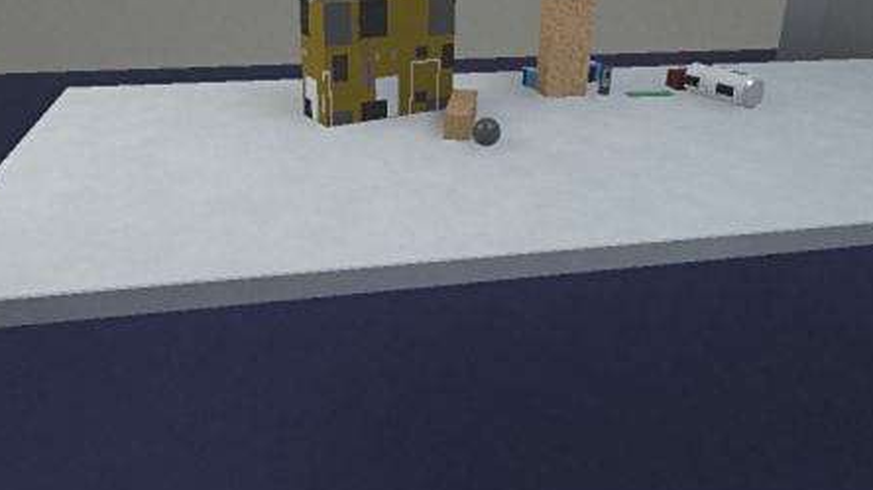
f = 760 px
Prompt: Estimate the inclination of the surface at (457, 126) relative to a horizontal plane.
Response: 90°

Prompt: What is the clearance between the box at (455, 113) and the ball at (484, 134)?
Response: 1.0 cm

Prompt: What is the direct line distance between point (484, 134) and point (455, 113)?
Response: 6.3 cm

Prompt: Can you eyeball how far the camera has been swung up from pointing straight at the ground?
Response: 65°

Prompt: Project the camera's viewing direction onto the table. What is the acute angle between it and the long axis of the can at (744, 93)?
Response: 29°

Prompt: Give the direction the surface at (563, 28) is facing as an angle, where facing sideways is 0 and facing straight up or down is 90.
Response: 0°

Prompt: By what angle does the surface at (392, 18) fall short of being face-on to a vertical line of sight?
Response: 90°

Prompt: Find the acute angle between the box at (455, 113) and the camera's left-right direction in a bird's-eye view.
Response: 83°

